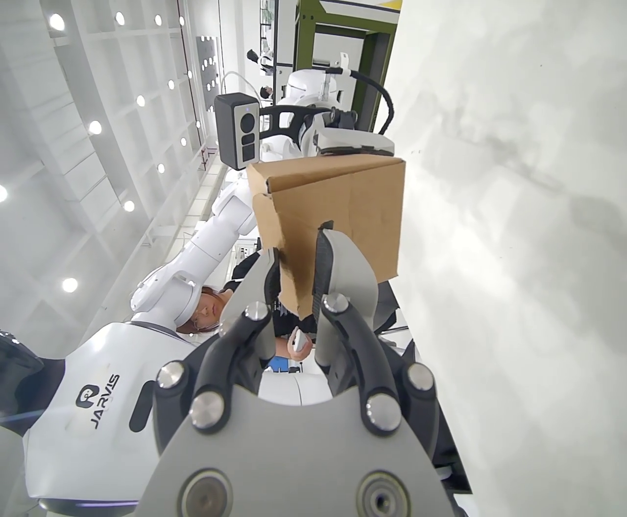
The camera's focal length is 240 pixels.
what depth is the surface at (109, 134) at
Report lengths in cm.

382.3cm

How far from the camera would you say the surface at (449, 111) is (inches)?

12.0in

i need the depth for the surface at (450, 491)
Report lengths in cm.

55.8cm

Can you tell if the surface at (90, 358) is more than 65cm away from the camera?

No

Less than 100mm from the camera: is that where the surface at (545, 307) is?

No

